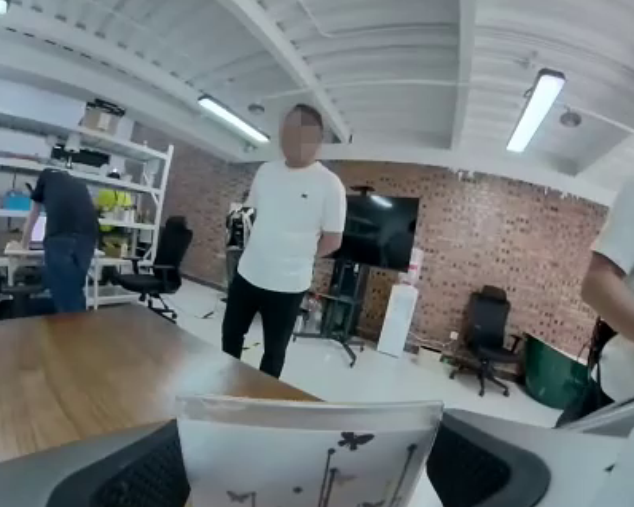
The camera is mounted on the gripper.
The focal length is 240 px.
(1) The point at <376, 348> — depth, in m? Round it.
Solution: Maybe 2.83 meters.
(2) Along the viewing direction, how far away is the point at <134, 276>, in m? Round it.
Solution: It's about 2.06 meters away.
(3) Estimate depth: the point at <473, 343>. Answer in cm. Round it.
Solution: It's roughly 215 centimeters from the lens.
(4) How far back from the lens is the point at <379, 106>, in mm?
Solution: Maybe 2815 millimeters.
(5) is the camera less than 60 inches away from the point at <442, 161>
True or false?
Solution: False
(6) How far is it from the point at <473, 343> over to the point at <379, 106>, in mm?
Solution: Looks like 2955 millimeters.
